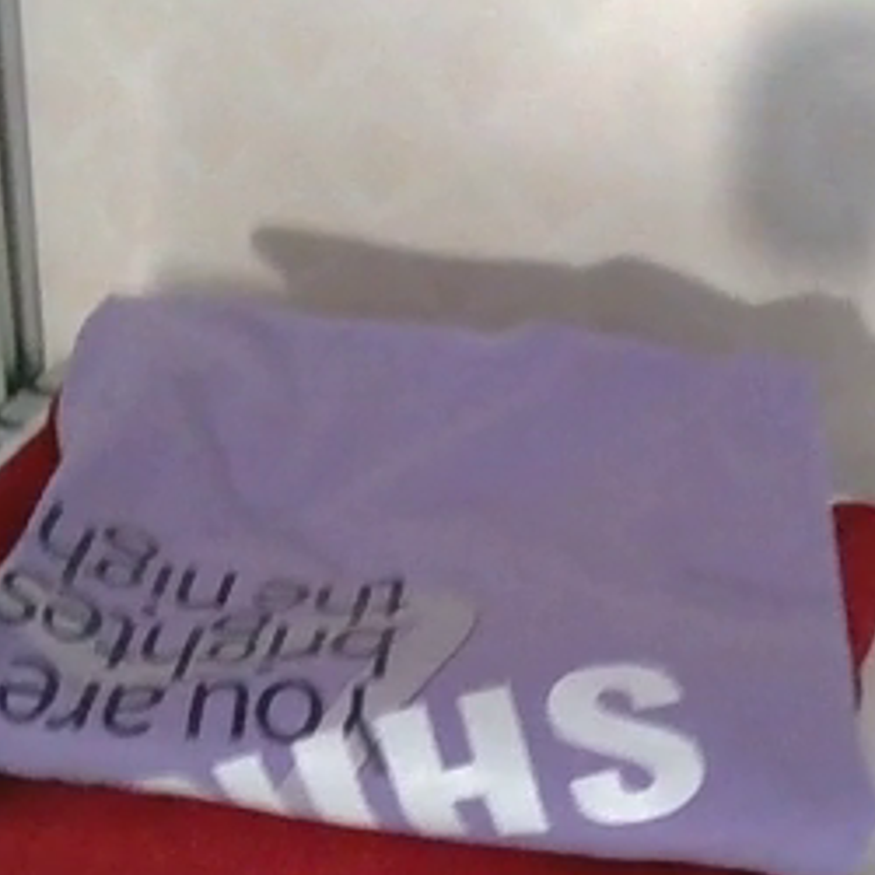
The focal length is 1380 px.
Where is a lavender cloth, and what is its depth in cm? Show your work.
Location: (404, 579)
Edges: (33, 525), (842, 626)
Apparent size = sqrt((842 - 33)**2 + (626 - 525)**2) = 815 px
Physical size ~ 18.3 cm
Distance = focal length * physical size / apparent size = 1380 * 18.3 / 815 = 31.0 cm
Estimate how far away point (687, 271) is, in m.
0.481
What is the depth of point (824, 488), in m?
0.356
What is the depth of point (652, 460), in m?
0.356
